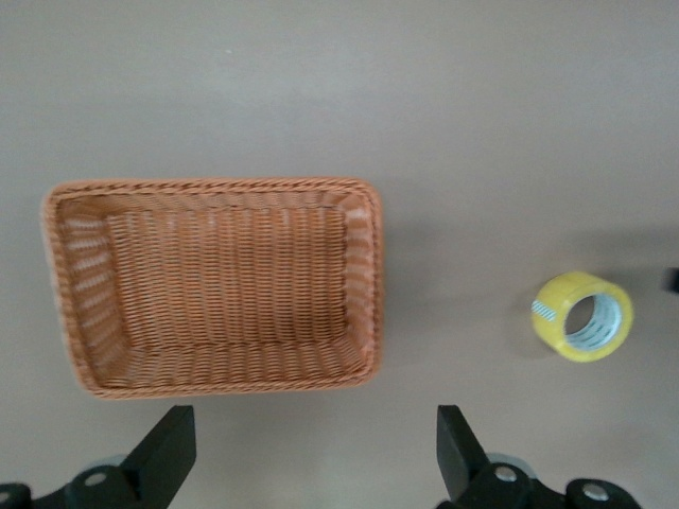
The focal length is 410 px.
i need the depth for the spot at pixel (392,389)
55.7 centimetres
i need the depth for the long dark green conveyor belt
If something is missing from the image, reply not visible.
not visible
Please give distance of the tape at (582,317) from the spot at pixel (362,104). If something is missing from the image, reply not visible.
41.4 centimetres
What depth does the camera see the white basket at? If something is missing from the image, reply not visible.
not visible
Quick one: depth of the spot at pixel (201,194)?
42.7 centimetres
What's the camera depth reading for the brown basket at (212,286)? If something is missing from the image, reply not visible.
50.0 centimetres
